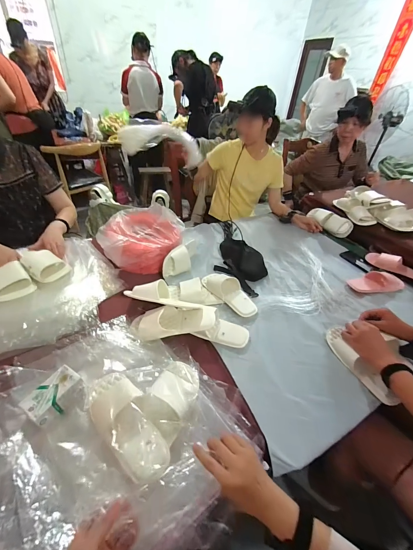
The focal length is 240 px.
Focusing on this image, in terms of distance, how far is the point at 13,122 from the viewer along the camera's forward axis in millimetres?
1660

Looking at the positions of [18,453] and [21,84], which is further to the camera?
[21,84]

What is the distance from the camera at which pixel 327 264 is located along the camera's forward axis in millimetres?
1013

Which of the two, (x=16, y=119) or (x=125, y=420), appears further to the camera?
(x=16, y=119)

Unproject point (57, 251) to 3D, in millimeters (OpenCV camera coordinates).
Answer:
(-570, -88, 905)

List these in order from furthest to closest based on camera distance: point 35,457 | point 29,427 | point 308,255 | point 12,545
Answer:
1. point 308,255
2. point 29,427
3. point 35,457
4. point 12,545

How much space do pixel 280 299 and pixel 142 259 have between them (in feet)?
1.657

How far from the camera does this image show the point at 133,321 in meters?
0.715

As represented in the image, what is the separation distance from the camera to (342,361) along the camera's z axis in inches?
25.81

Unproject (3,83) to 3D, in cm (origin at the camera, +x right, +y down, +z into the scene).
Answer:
(-126.1, -118.7, 147.0)

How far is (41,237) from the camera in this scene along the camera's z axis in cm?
90.6

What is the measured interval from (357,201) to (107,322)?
1.199 metres

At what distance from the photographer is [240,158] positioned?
121.7cm

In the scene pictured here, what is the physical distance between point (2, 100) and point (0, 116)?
0.164m

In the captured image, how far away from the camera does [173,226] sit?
0.912m

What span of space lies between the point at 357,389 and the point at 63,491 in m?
0.662

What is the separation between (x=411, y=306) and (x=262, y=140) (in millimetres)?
941

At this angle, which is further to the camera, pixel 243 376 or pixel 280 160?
pixel 280 160

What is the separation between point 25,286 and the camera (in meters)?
0.735

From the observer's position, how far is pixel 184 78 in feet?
6.653

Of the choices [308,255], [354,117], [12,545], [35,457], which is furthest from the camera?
[354,117]

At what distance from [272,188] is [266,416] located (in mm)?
1130

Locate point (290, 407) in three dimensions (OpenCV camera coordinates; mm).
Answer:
(207, 328, 584)
